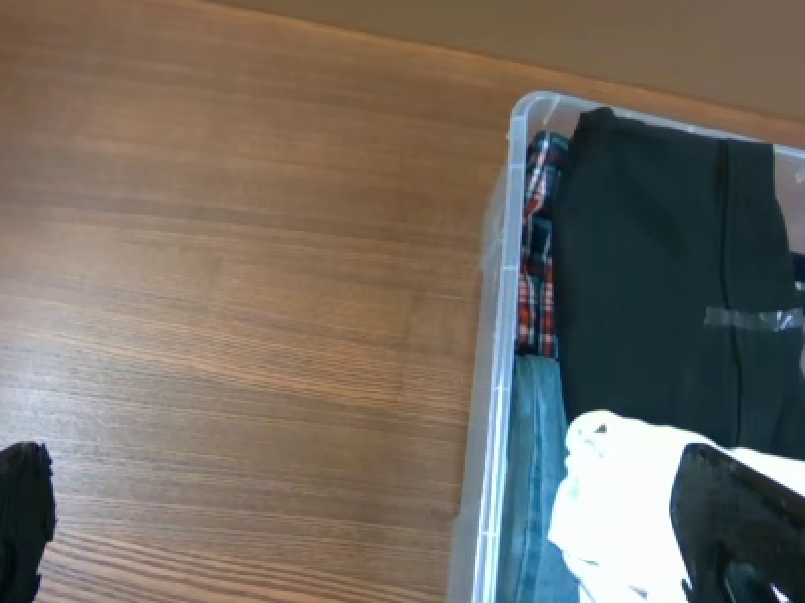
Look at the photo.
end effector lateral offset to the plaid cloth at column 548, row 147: right 0.135 m
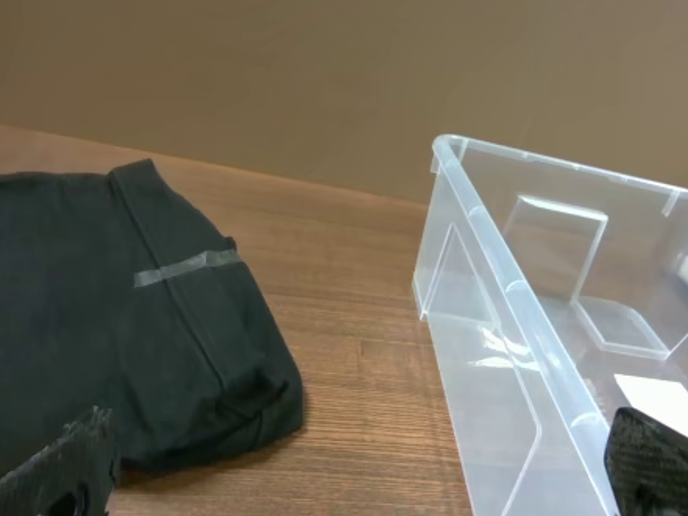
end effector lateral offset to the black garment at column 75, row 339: left 0.157 m
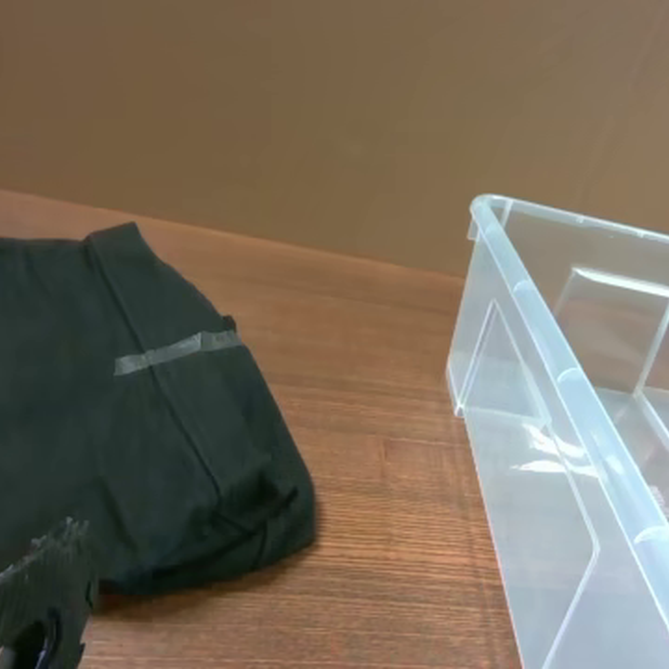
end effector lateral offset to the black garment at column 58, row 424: left 0.155 m
